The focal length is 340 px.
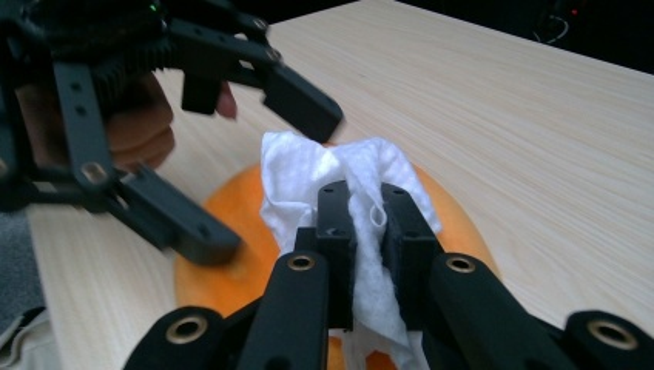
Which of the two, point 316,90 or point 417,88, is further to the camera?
point 417,88

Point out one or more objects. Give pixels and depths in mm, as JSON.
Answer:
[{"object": "crumpled white wipe", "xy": [363, 191], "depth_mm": 91}]

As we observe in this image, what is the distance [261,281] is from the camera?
100 mm

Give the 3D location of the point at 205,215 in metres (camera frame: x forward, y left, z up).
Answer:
(0.105, 0.038, -0.009)

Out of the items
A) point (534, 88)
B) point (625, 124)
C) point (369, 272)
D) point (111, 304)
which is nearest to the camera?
point (369, 272)

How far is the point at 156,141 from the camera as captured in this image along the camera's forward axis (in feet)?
0.573

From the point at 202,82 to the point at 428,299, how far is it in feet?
0.470

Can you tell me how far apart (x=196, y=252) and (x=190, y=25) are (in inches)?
4.31

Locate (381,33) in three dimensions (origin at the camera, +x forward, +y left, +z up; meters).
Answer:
(0.499, -0.084, 0.229)

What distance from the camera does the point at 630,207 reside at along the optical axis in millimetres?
243

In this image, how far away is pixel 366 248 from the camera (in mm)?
83

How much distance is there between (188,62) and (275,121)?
186mm

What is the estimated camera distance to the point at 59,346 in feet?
0.600

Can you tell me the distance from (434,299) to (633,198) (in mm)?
281

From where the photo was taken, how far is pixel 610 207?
9.59 inches

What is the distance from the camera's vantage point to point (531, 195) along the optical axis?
10.03 inches

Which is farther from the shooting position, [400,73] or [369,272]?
[400,73]

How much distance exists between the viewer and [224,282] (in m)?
0.101
